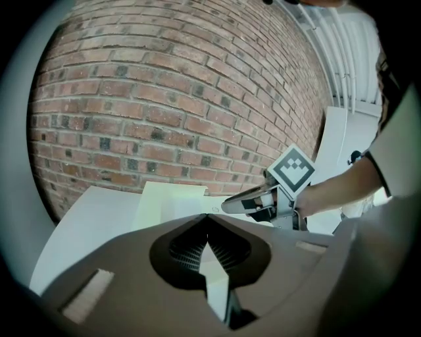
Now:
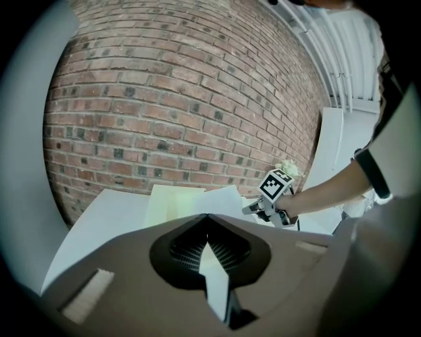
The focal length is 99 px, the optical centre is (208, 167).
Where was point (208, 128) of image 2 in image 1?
[212, 116]
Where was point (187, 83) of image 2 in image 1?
[191, 63]
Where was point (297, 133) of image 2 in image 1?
[302, 130]
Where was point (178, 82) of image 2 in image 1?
[180, 61]
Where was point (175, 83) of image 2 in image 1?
[177, 62]
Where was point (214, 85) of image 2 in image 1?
[221, 67]
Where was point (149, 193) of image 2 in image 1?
[141, 192]
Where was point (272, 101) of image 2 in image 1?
[281, 93]
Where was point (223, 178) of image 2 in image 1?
[227, 174]
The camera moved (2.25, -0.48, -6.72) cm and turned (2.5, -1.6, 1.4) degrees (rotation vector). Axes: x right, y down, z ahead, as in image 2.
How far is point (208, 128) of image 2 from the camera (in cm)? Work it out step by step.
Match in image 1: (212, 116)
Lens distortion: small
Without the rotation = (212, 116) rotated by (-2.5, 1.6, -1.4) degrees = (213, 121)
Disparity in y = 121 - 128 = -7 px, too small to triangulate
Depth ≈ 40.7 cm
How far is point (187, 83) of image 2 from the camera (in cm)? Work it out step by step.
Match in image 1: (191, 63)
Lens distortion: too large to triangulate
Depth ≈ 31.6 cm
